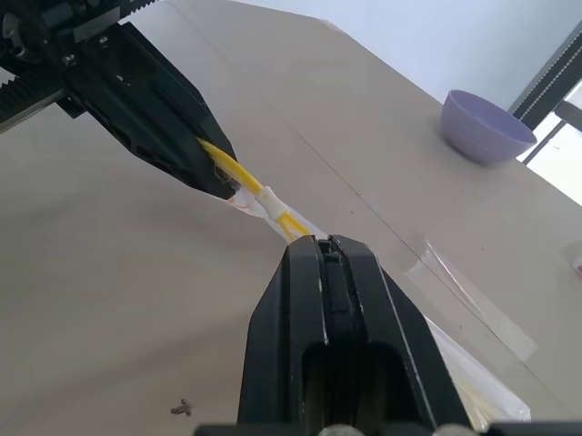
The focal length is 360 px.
Along the viewing direction, how far away is the small white slider at (x=259, y=194)?
A: 29.3 centimeters B: 14.1 centimeters
B
What is the depth value of the surface at (x=202, y=154)?
A: 14.0 centimeters B: 8.3 centimeters
A
How far is the surface at (x=545, y=254) from where the picture was taken?
A: 6.6 centimeters B: 37.3 centimeters C: 21.0 centimeters D: 11.8 centimeters
B
need distance the surface at (x=404, y=303) to the small white slider at (x=259, y=194)
A: 5.6 centimeters B: 12.8 centimeters C: 3.7 centimeters D: 8.4 centimeters
D
Measure how far the surface at (x=545, y=254) and the surface at (x=327, y=161) are from each other.
A: 50.9 centimeters B: 25.2 centimeters C: 102.6 centimeters
B
If I drew a straight line from the surface at (x=489, y=232) to the surface at (x=202, y=154), how long would it be?
A: 62.6 centimeters B: 33.1 centimeters
B
